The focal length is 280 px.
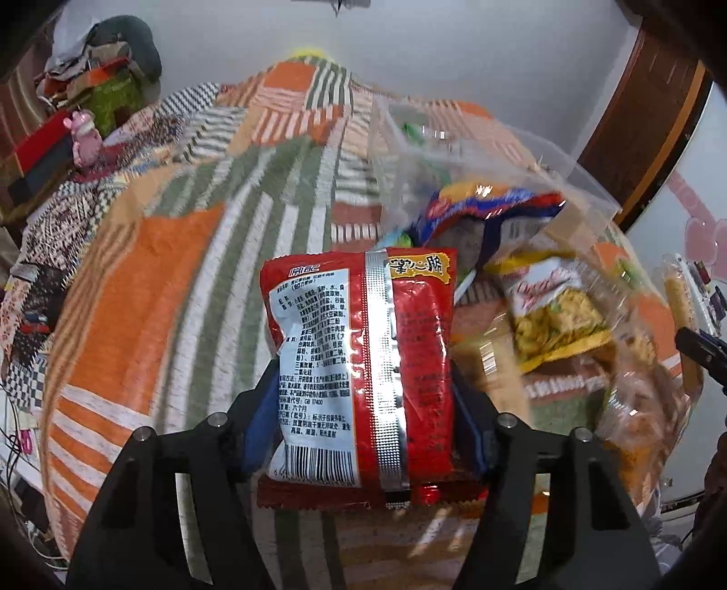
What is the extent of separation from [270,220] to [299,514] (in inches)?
8.02

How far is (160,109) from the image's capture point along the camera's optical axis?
23.91 inches

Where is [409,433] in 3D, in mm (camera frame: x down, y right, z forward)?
(44, 14, 80)

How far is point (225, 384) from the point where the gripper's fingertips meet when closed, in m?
0.077

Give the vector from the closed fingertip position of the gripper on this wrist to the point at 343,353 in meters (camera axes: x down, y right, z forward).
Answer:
(-0.015, -0.007, -0.040)

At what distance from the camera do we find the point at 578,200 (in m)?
0.190

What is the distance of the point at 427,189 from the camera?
0.601 feet

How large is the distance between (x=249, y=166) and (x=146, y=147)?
2.024 ft

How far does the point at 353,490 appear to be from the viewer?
0.079 meters

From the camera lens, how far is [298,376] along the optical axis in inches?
3.71

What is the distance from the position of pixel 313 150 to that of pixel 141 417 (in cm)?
30.5

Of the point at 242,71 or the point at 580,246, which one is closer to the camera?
the point at 580,246

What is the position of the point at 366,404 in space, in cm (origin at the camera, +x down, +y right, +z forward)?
(3.5, 0.1, 8.3)

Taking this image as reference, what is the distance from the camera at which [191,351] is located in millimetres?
130

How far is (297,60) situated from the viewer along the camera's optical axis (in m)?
0.579

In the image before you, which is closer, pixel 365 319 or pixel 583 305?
pixel 365 319

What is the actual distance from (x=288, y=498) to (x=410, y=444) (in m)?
0.051

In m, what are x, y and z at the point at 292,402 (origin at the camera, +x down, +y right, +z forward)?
(0.038, -0.025, 0.090)

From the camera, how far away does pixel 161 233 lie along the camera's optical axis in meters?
0.210

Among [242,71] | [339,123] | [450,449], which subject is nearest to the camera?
[450,449]

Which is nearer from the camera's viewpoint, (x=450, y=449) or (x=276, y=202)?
(x=450, y=449)

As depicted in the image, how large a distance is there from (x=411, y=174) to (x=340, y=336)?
0.129m

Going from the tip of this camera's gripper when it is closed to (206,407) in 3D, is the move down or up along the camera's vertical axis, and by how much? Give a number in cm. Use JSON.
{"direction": "down", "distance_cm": 2.4}

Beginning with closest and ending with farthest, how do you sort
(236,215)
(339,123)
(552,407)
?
1. (552,407)
2. (236,215)
3. (339,123)

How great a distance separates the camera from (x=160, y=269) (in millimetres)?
183

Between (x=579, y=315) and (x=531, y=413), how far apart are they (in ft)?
0.220

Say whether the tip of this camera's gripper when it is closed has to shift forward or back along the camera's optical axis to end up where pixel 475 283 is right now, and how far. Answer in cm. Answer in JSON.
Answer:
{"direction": "forward", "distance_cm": 5.6}
